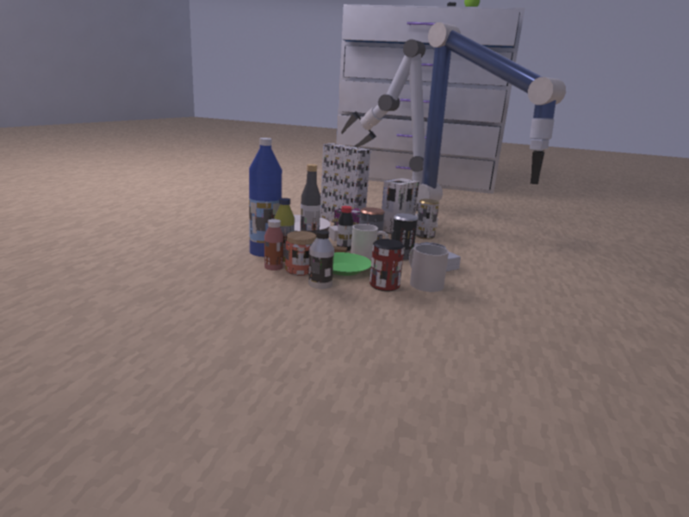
Measured in 3D, the distance from the box seen at column 399, row 200 to the bottle seen at column 263, row 194 is 0.5 meters.
The camera's distance to the can seen at column 387, row 264 comes out to 1.1 meters.
Measured from the camera, the closer of the plate seen at column 350, row 264 and the spot at column 428, row 227 is the plate seen at column 350, row 264.
Measured from the camera, the bottle seen at column 263, row 194 is 1.2 meters away.
From where the picture was taken, the box seen at column 399, row 200 is about 1.5 meters away.
In the depth comparison of the spot at column 449, row 400 and the spot at column 493, row 56, the closer one is the spot at column 449, row 400.
The plate seen at column 350, row 264 and the can seen at column 387, row 264 sit about 0.2 meters from each other.
The camera depth at the spot at column 436, row 169 is 1.6 meters.
